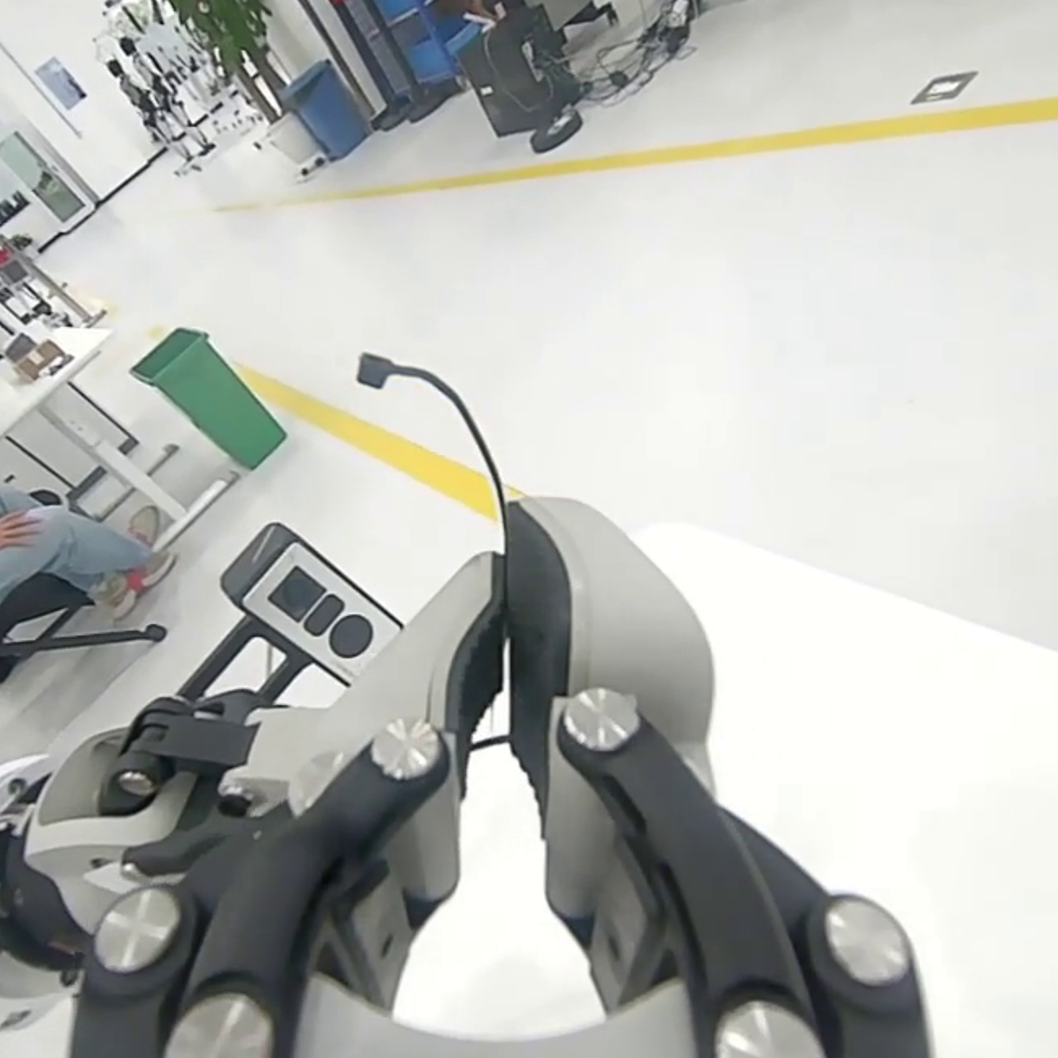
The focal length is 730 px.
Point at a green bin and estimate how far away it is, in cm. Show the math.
Position in the image: (189, 371)
Edge pixels: (158, 343), (264, 457)
Apparent span = sqrt((264 - 158)^2 + (457 - 343)^2) = 156 px
Physical span: about 49.8 cm
Depth = focal length * physical span / apparent span = 730 * 49.8 / 156 = 233.0 cm
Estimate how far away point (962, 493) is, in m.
1.192
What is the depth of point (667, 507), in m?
1.502
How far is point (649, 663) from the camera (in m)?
0.096
